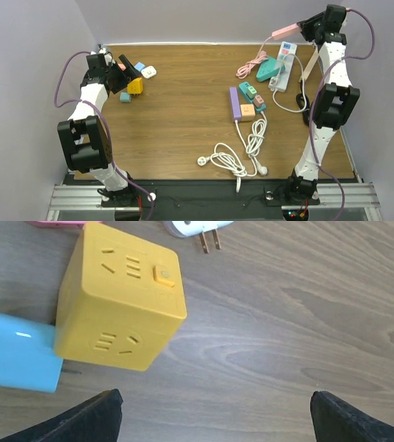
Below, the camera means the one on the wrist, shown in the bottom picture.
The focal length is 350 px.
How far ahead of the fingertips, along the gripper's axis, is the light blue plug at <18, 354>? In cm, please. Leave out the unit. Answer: 4.7
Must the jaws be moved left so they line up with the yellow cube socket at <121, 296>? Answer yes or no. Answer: yes
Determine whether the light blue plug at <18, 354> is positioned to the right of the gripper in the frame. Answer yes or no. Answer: no
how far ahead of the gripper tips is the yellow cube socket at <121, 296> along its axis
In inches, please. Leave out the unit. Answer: 2.2
